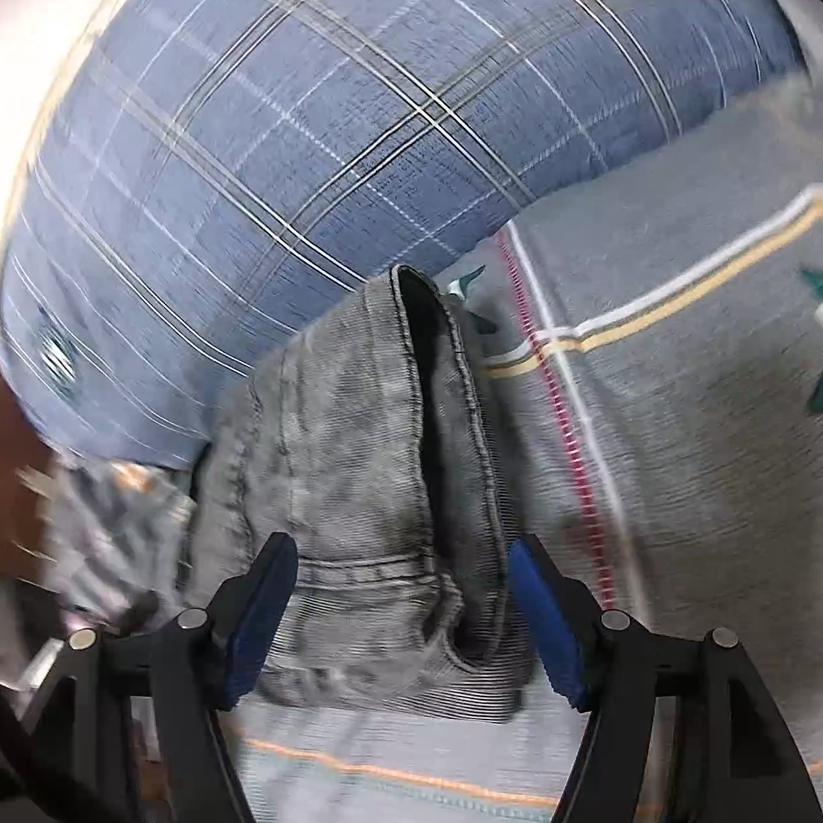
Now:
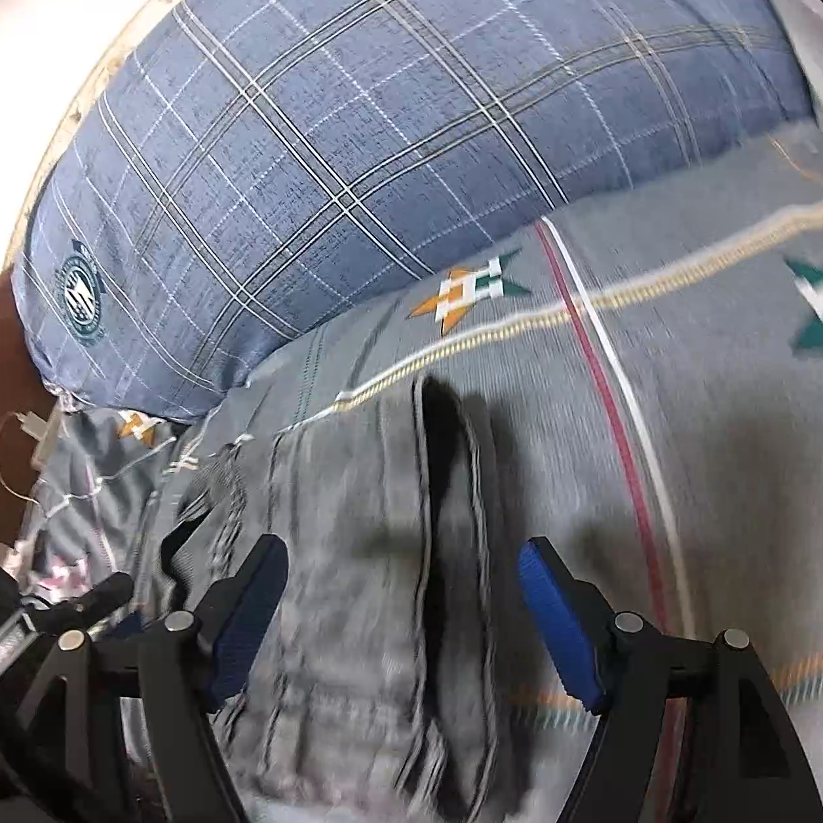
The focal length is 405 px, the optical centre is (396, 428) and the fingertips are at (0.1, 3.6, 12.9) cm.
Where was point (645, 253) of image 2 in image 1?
[623, 269]
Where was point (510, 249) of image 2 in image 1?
[472, 268]
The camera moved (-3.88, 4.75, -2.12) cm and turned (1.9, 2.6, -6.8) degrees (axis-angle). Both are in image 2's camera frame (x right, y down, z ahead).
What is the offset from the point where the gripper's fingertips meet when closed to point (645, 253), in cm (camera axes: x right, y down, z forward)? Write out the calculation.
Match in image 1: (623, 269)
Lens distortion: too large to triangulate
Estimated depth ≈ 19.9 cm
Right of the camera ≈ 15.5 cm
Down from the camera ≈ -10.9 cm
Offset = (right, down, depth) − fingertips = (15.5, -10.9, 19.9) − (0.1, 3.6, 12.9) = (15.4, -14.5, 7.0) cm
Between the fingers? no
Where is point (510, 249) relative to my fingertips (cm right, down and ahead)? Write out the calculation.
Match in image 1: (472, 268)
Lens distortion: too large to triangulate
Estimated depth ≈ 28.7 cm
Right of the camera ≈ 8.9 cm
Down from the camera ≈ -14.1 cm
Offset = (right, down, depth) − fingertips = (8.9, -14.1, 28.7) − (0.1, 3.6, 12.9) = (8.8, -17.7, 15.8) cm
Between the fingers? no
